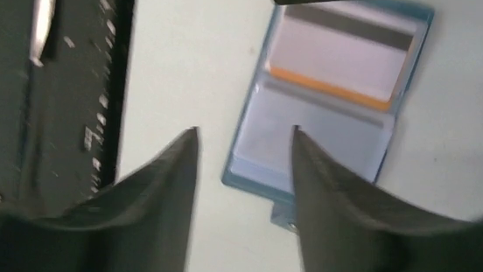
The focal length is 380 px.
<question>How far does the TCP still need to travel forward to reach the level of the card holder located at (341, 46)?</question>
<answer>103 mm.</answer>
<question>Tell me the sideways offset of the card holder located at (341, 46) relative to the end effector.</question>
<answer>Right 64 mm.</answer>
